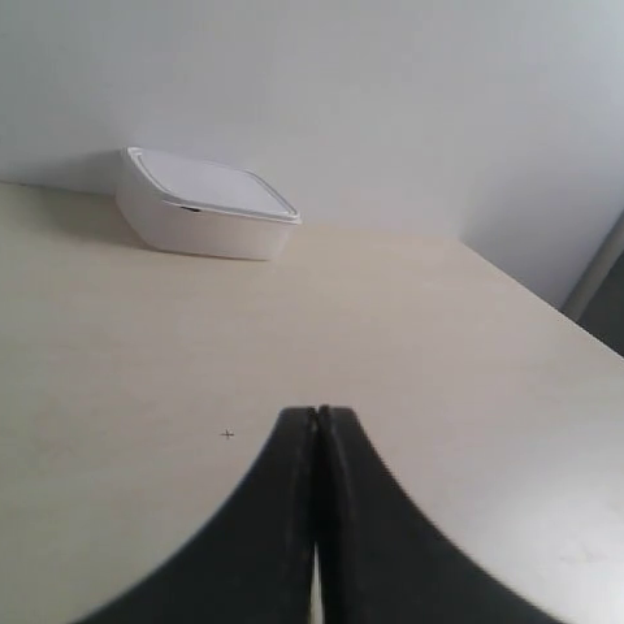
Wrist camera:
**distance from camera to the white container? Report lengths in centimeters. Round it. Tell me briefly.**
It's about 63 cm away.

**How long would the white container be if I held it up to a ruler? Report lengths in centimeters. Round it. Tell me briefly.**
Looks like 20 cm.

